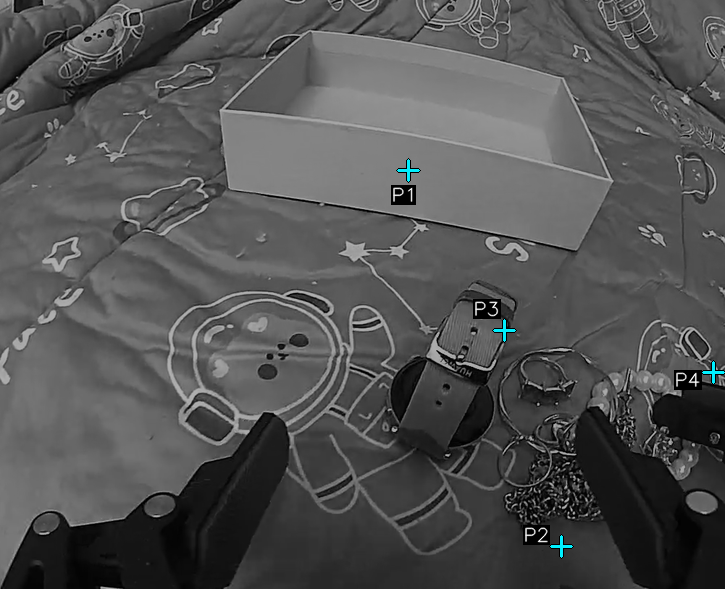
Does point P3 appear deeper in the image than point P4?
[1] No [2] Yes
1
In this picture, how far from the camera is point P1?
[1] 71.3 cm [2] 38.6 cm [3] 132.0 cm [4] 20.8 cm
4
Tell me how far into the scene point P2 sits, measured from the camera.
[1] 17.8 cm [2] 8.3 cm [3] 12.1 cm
3
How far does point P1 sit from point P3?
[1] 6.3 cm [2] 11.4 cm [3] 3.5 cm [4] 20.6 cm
2
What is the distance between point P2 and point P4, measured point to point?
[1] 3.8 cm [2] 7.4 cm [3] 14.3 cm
3
